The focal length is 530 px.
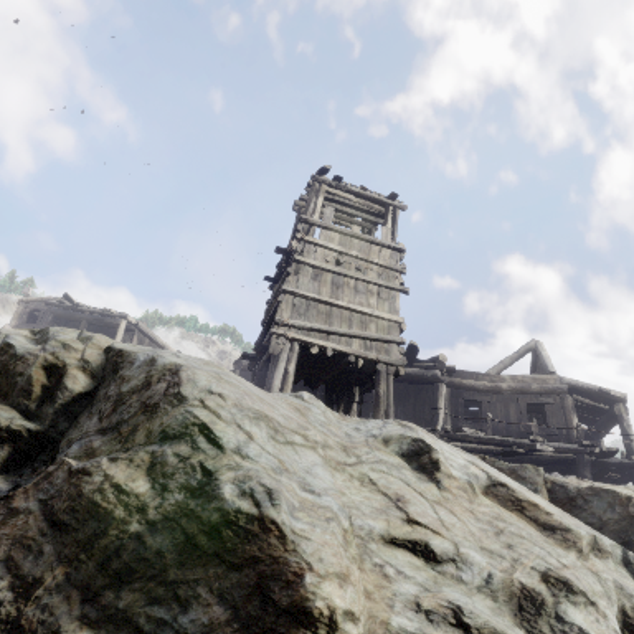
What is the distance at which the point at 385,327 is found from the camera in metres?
15.2

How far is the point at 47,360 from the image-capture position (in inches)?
214

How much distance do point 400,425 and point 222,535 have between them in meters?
3.89

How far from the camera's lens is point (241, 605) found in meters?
3.32

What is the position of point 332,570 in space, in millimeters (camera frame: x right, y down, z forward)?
(95, 1582, 3360)

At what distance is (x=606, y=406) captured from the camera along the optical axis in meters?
22.2

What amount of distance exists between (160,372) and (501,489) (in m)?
4.27

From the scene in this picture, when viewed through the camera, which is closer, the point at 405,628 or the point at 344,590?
the point at 344,590

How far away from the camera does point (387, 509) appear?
505cm

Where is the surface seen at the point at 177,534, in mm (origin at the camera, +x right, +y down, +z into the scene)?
(-937, 1456, 3585)

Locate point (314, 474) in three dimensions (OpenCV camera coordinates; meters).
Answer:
(-0.02, 1.32, 4.46)

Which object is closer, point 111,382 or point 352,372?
point 111,382

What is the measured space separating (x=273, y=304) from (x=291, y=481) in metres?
12.3

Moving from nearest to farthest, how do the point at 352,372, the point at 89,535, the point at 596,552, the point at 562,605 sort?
the point at 89,535, the point at 562,605, the point at 596,552, the point at 352,372

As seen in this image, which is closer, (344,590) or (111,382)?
(344,590)

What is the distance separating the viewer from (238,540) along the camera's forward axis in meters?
3.41

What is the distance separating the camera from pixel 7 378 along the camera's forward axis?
5480 millimetres

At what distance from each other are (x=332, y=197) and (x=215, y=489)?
1503 centimetres

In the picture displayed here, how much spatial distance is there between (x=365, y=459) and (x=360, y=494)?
615mm

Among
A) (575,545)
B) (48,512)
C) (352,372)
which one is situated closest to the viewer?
(48,512)

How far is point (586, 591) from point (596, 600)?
193 mm

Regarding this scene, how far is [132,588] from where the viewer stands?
3.51m

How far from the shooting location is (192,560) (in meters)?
3.50
